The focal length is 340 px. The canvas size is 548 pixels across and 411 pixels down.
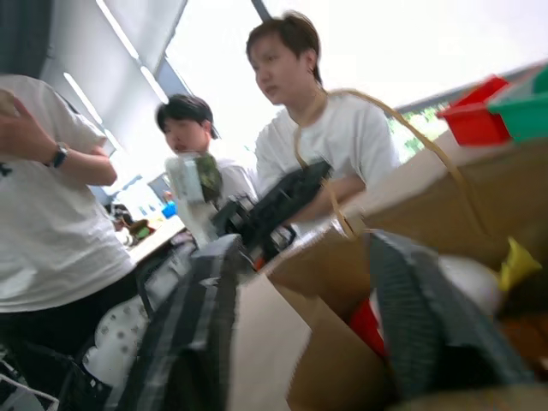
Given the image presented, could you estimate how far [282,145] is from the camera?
99.4 centimetres

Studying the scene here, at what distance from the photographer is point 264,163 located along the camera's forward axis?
3.452 feet

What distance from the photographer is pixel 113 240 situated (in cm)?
101.7

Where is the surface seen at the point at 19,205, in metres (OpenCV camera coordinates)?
(-0.638, 0.000, 0.853)

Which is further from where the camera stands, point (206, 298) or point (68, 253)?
point (68, 253)

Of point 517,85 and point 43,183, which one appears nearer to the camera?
point 517,85

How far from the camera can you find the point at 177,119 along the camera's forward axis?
1306 millimetres

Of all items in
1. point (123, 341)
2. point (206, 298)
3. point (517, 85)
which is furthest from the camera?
point (517, 85)

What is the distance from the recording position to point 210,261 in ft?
0.263

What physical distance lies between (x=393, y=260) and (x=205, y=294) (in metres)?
0.046

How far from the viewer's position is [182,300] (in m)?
0.069

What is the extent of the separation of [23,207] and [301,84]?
2.587ft

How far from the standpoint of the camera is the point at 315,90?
92.0 centimetres

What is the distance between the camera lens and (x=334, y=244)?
0.245m

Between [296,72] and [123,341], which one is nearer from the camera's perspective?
[123,341]

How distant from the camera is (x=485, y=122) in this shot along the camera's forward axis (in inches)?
19.66

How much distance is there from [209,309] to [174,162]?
0.221 m

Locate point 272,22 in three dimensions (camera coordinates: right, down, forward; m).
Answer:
(0.009, -0.473, 0.872)

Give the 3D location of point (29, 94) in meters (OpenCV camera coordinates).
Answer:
(-0.647, -0.298, 0.903)

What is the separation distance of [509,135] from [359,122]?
0.425m

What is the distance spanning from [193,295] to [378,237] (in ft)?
0.171

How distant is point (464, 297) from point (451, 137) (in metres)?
0.663

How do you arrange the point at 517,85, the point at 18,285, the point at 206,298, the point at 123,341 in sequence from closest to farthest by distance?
the point at 206,298, the point at 123,341, the point at 517,85, the point at 18,285
